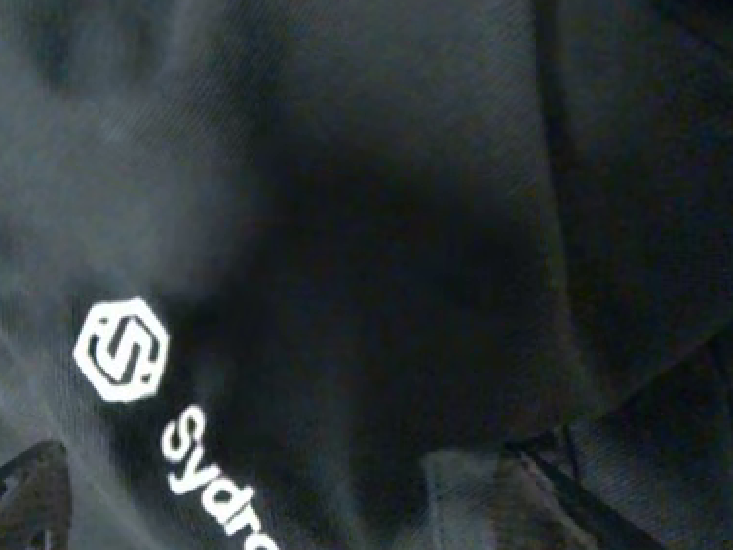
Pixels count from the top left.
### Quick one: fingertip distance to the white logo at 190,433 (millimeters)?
37 mm.

